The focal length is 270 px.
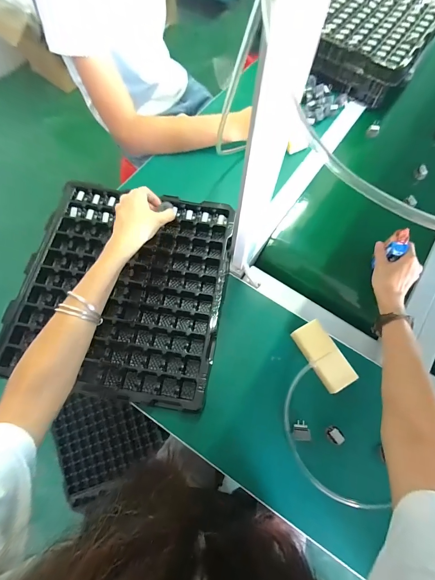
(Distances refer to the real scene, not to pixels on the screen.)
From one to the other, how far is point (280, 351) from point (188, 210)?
1.100ft

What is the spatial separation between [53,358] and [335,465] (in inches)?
17.99

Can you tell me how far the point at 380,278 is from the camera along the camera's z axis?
0.490 meters

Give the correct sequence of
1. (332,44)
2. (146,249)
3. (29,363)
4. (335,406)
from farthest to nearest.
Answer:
(332,44) → (146,249) → (335,406) → (29,363)

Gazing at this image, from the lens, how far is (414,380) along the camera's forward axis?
35.0 centimetres

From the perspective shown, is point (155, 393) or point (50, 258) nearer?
point (155, 393)

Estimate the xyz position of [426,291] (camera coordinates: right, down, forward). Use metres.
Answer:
(0.419, 0.007, 0.546)

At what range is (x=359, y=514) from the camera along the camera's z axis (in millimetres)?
356

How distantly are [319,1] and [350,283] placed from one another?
0.473 meters

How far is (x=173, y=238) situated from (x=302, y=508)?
508mm

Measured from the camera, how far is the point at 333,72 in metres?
0.757

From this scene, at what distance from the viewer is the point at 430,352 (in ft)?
1.598

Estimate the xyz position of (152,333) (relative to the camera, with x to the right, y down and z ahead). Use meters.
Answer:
(-0.116, 0.081, 0.484)

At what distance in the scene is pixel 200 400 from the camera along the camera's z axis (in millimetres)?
414

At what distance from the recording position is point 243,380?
0.466m

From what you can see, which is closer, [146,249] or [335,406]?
[335,406]

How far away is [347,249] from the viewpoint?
1.935ft

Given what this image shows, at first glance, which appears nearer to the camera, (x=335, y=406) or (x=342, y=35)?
(x=335, y=406)

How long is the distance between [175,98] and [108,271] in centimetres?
74.6

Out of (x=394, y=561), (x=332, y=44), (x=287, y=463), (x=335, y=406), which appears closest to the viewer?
(x=394, y=561)

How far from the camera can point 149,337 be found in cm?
48.1

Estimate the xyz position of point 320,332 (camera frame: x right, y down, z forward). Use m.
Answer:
(0.180, 0.078, 0.474)

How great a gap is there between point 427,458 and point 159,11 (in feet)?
3.417
